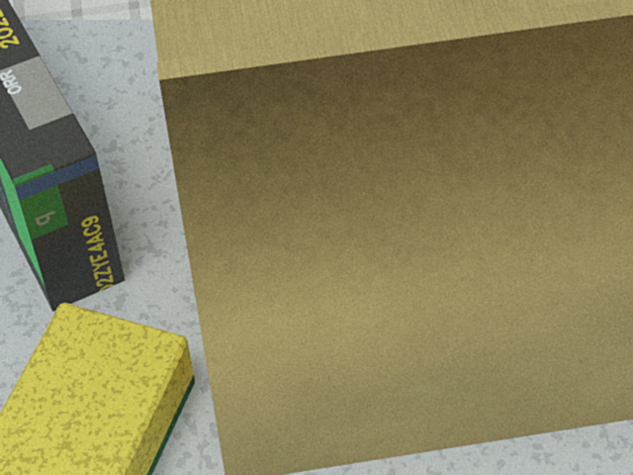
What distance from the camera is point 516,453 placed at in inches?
24.61

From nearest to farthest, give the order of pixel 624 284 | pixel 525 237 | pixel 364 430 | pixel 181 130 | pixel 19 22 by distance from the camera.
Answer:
pixel 181 130, pixel 525 237, pixel 624 284, pixel 364 430, pixel 19 22

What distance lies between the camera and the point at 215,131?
0.448 meters

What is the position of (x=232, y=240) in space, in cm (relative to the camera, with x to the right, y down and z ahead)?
(-2.8, 0.1, 49.1)

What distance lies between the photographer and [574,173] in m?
0.492

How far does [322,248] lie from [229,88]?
0.088 metres

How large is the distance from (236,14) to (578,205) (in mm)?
142

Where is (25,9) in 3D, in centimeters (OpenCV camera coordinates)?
(-15.9, -12.4, 80.2)

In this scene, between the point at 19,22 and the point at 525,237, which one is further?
the point at 19,22

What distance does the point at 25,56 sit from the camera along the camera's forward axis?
25.51 inches

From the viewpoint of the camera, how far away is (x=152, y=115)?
75.0cm

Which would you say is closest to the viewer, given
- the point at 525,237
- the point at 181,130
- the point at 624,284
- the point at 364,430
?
the point at 181,130

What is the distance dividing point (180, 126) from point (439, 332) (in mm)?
158

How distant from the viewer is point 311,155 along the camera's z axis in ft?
1.522

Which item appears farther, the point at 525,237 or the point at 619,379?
the point at 619,379

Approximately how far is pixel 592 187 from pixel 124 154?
0.993 feet

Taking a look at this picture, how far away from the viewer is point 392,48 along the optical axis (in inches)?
17.01

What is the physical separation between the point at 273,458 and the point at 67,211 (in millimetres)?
138

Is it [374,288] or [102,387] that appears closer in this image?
[374,288]

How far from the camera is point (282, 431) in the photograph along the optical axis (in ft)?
1.951

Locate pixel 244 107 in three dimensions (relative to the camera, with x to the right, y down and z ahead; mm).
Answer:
(-21, -39, 442)

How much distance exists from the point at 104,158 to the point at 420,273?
0.259 meters

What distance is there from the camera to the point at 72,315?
0.633 meters
